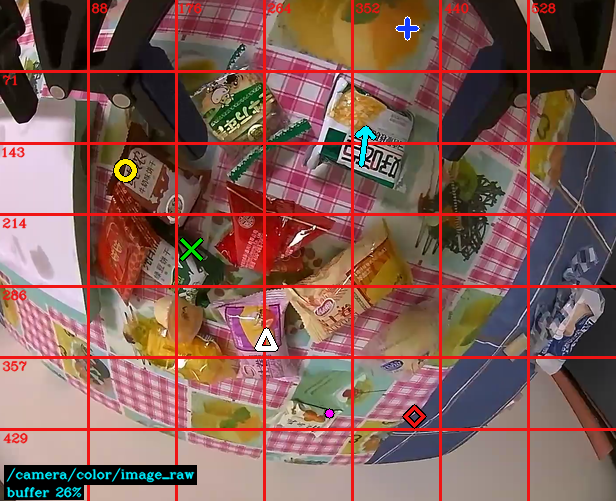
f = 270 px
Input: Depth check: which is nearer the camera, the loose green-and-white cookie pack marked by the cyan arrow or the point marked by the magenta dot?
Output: the loose green-and-white cookie pack marked by the cyan arrow
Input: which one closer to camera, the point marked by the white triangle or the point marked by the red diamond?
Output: the point marked by the white triangle
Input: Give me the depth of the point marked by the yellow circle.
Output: approximately 15.8 centimetres
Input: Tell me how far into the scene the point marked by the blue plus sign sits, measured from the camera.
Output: approximately 13.7 centimetres
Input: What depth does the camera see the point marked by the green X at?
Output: approximately 19.6 centimetres
